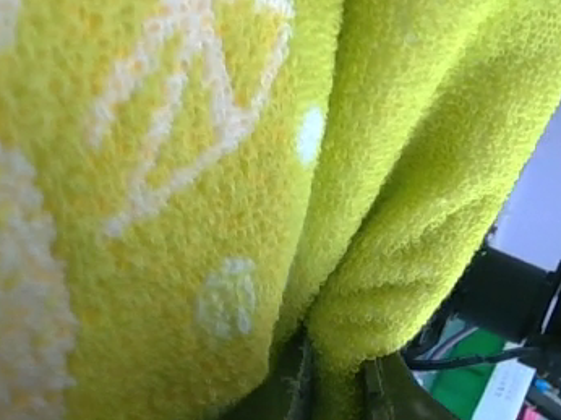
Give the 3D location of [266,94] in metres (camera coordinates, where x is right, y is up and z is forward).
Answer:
(-0.002, 0.016, 0.090)

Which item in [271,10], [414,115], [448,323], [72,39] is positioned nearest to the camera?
[72,39]

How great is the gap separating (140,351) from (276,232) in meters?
0.028

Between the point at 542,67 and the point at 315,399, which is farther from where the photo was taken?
the point at 315,399

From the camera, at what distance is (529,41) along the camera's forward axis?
0.337 ft

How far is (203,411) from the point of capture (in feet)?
0.329

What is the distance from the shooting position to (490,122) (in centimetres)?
11.0

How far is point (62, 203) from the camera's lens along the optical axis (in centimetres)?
7.2

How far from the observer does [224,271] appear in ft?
0.309

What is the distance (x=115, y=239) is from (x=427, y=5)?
5.6 cm

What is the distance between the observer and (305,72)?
96 mm

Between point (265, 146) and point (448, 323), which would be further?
point (448, 323)

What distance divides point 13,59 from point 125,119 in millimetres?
13

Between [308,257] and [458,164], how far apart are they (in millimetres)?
33

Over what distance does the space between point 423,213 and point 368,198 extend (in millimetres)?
11

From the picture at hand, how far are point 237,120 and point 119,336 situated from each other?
3.2 cm

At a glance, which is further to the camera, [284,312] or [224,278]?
[284,312]

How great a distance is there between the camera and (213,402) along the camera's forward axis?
99 mm

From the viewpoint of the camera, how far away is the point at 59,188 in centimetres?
7.1

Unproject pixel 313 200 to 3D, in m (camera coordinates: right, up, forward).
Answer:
(0.006, 0.002, 0.115)

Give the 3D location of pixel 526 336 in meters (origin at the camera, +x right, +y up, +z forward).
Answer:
(0.181, -0.093, 0.447)

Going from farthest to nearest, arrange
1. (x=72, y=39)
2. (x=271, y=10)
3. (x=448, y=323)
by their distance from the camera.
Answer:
(x=448, y=323), (x=271, y=10), (x=72, y=39)

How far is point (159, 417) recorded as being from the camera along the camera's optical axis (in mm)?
95
